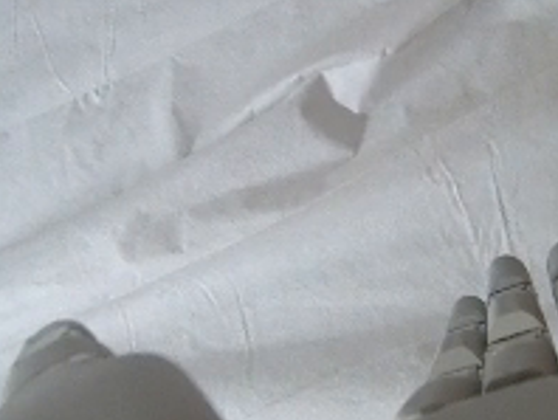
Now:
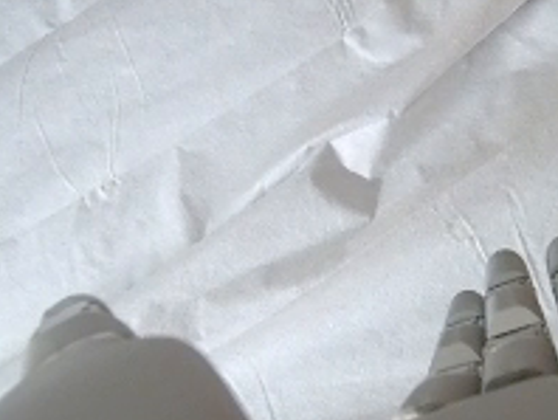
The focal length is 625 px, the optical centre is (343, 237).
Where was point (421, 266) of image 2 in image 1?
[398, 205]
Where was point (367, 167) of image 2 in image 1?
[356, 102]
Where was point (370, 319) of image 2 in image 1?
[345, 249]
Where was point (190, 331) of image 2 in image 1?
[172, 243]
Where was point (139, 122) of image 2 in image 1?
[135, 29]
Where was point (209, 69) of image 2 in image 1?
out of view
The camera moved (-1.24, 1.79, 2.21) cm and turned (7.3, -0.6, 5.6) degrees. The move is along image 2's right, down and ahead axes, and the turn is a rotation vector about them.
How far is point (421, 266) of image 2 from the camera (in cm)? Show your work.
Match in image 1: (398, 205)
Lens distortion: small
Without the rotation = (398, 205) rotated by (-7.3, 0.6, -5.6) degrees = (405, 279)
Parallax in x = 405 - 421 = -16 px
Pixels from centre = 405 - 343 = 62 px
Depth = (focal length * move right - pixels from centre * move ahead) / parallax = (625 * (-1.24) - 62 * 2.21) / (-16) = (-775 - 137.02) / (-16) = -912.02 / (-16) = 57.0 cm
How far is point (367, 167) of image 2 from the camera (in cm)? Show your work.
Match in image 1: (356, 102)
Lens distortion: small, but non-square pixels can throw off triangulation
Depth by eye ~ 59.5 cm
